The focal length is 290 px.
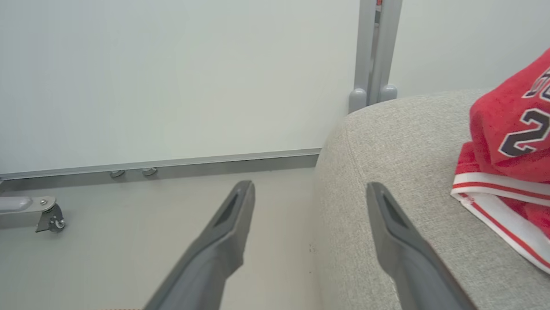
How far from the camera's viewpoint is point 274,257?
0.58m

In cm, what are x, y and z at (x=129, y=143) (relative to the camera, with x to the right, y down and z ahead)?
(-35.2, -2.8, 72.0)

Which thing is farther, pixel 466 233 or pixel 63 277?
pixel 63 277

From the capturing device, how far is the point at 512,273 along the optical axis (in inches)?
6.42

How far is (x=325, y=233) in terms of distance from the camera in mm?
318

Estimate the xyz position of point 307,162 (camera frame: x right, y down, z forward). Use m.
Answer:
(0.096, 0.021, 0.807)

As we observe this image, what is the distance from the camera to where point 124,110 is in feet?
2.19

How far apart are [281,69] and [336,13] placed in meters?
0.15

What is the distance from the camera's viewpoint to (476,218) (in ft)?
0.65

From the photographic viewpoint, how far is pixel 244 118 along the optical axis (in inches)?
26.73

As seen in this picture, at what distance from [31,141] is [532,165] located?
3.046 ft

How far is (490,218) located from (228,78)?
541 millimetres

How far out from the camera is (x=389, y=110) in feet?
1.13

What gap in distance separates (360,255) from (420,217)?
0.195 feet

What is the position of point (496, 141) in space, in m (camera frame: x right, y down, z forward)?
(0.135, -0.009, 0.160)

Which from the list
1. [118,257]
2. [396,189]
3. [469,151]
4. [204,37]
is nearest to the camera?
[469,151]

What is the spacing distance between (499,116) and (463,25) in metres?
0.52

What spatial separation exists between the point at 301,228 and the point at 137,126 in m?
0.45

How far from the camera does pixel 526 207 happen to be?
17.6 centimetres

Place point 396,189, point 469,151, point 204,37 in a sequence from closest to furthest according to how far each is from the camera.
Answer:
1. point 469,151
2. point 396,189
3. point 204,37

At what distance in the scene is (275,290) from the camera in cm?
52.5

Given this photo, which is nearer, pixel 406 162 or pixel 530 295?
pixel 530 295
